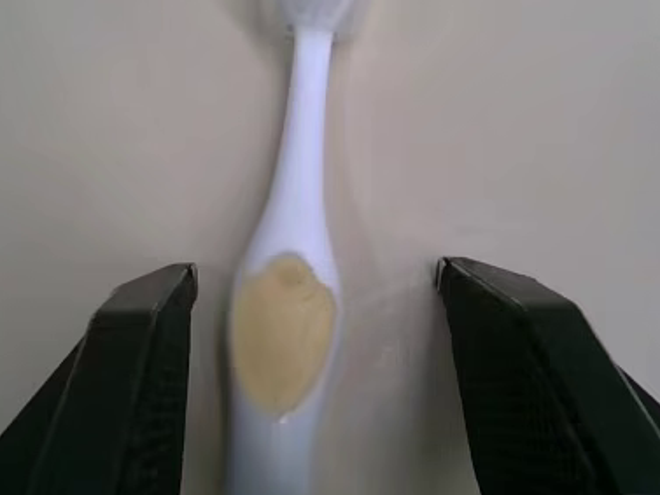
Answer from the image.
the depth at the white toothbrush near <294, 247>? Round it. Tell me briefly. Somewhere near 0.10 m.
the depth at point <189, 478>? Round it. Tell me briefly. Somewhere near 0.10 m.
the depth at point <375, 62>? Round it. Tell me briefly. Somewhere near 0.12 m.
the depth at point <396, 459>? Round it. Tell me briefly. Somewhere near 0.10 m.
the depth at point <487, 287>? Round it. Tell me briefly. Somewhere near 0.09 m.
the depth at point <380, 336>? Round it. Tell me briefly. Somewhere near 0.10 m.
What's the straight distance from point <396, 459> over to point <196, 478>? Round it. Tell me briefly. Looks like 0.03 m.
How far into the scene is point <196, 478>, counting from the camera? Round it. Tell me briefly. Around 0.10 m.
